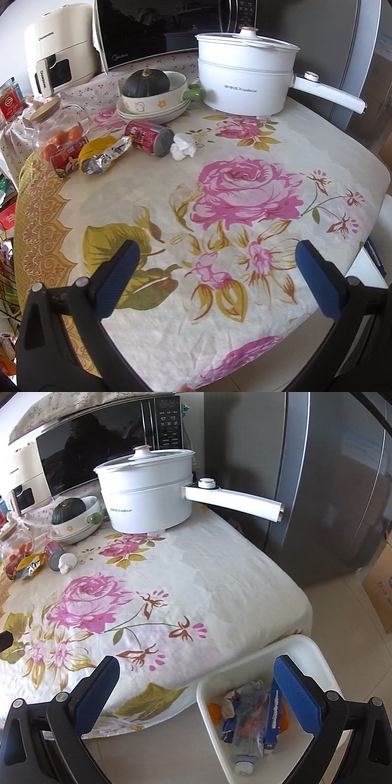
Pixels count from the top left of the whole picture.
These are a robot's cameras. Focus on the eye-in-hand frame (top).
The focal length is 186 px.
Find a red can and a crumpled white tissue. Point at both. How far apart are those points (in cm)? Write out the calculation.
Red can: at (148, 137), depth ≈ 27.3 cm
Crumpled white tissue: at (183, 146), depth ≈ 27.2 cm
Gap in the image plane ≈ 5.9 cm
Depth gap = 27.3 - 27.2 = 0.1 cm
Total distance = sqrt(gap in the image plane^2 + depth gap^2) = sqrt(5.9^2 + 0.1^2) = 5.9 cm
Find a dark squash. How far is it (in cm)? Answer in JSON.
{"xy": [146, 82], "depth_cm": 30.2}
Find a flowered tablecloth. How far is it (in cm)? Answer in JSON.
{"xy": [225, 187], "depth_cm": 26.6}
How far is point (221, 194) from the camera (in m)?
0.258
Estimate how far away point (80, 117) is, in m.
0.390
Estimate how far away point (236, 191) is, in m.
0.261
